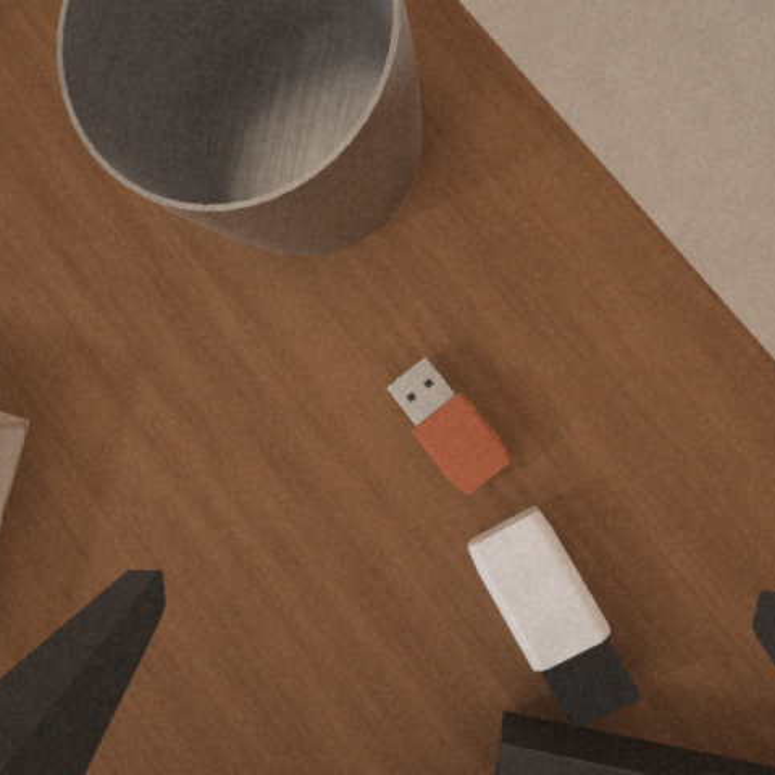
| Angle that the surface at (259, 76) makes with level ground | 0° |
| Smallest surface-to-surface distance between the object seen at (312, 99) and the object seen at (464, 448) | 33mm |
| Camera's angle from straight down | 11° |
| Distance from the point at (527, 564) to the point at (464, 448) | 29mm |
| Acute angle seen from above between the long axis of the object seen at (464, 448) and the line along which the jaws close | 50° |
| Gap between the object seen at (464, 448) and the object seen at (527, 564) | 10mm |
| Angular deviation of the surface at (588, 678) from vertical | 90° |
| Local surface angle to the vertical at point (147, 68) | 4° |
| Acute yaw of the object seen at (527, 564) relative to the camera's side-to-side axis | 60° |
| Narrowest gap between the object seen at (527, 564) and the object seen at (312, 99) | 76mm |
